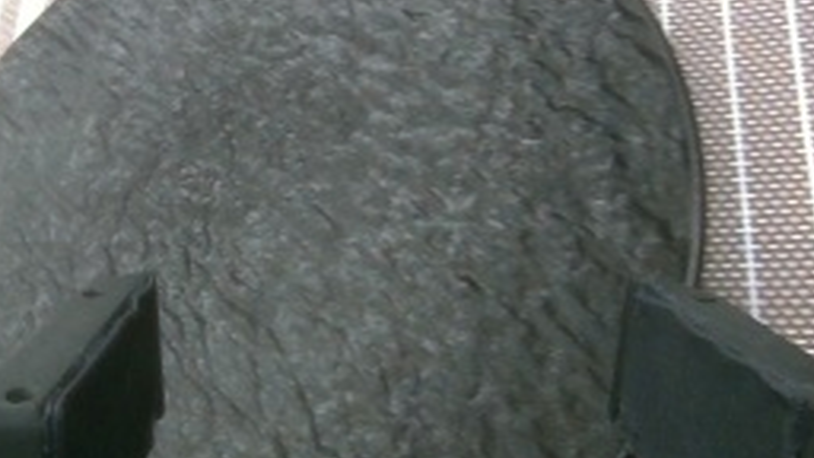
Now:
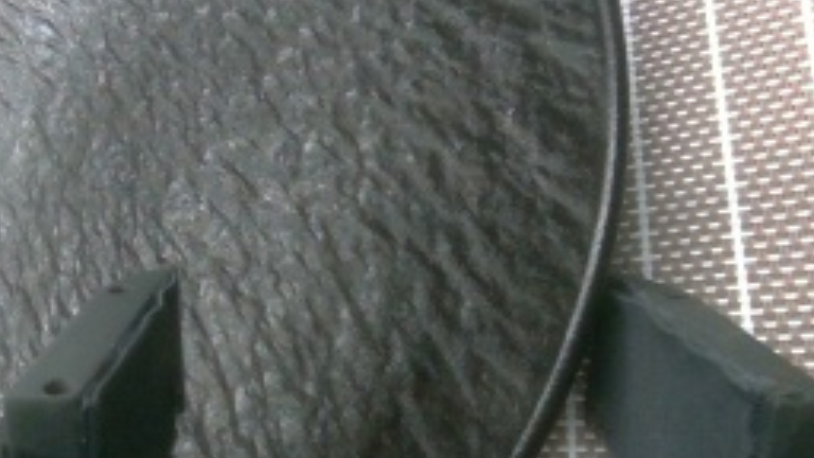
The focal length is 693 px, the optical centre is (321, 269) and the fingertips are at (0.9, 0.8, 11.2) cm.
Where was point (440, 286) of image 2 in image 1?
[531, 335]
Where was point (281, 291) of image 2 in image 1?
[365, 322]
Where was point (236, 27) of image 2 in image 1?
[328, 83]
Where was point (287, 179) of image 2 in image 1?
[374, 226]
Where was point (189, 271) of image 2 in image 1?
[265, 293]
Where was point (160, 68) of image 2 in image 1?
[243, 105]
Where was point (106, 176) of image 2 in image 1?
[177, 194]
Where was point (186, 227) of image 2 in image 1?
[265, 254]
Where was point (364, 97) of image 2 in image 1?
[455, 166]
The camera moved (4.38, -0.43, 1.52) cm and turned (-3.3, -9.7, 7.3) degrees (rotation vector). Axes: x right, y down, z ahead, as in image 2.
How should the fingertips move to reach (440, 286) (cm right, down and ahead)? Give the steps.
In image 1: (531, 335)
Lens distortion: small
Without the rotation = (531, 335) rotated by (3.3, 9.7, -7.3) degrees = (671, 261)
Shift in x = 671 - 440 = 231 px
Pixels from centre = 671 - 321 = 350 px
Depth = (focal length × move right - pixels from centre × move ahead) / shift = (693 × 4.38 - 350 × 1.52) / 231 = (3035.34 - 532) / 231 = 2503.34 / 231 = 10.8 cm
Right of the camera = (x - centre x) × depth / focal length = (440 - 321) × 10.8 / 693 = 1.9 cm
Down from the camera = (y - centre y) × depth / focal length = (286 - 269) × 10.8 / 693 = 0.3 cm
From the fingertips = (right, down, depth) - fingertips = (1.9, 0.3, 10.8) - (0.9, 0.8, 11.2) = (1.0, -0.5, -0.4) cm
Between the fingers? yes
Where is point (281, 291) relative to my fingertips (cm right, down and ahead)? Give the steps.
In image 1: (365, 322)
Lens distortion: small
Without the rotation = (365, 322) rotated by (3.3, 9.7, -7.3) degrees = (489, 269)
Shift in x = 489 - 281 = 208 px
Pixels from centre = 489 - 321 = 168 px
Depth = (focal length × move right - pixels from centre × move ahead) / shift = (693 × 4.38 - 168 × 1.52) / 208 = (3035.34 - 255.36) / 208 = 2779.98 / 208 = 13.4 cm
Right of the camera = (x - centre x) × depth / focal length = (281 - 321) × 13.4 / 693 = -0.8 cm
Down from the camera = (y - centre y) × depth / focal length = (291 - 269) × 13.4 / 693 = 0.4 cm
From the fingertips = (right, down, depth) - fingertips = (-0.8, 0.4, 13.4) - (0.9, 0.8, 11.2) = (-1.7, -0.4, 2.2) cm
Between the fingers? no
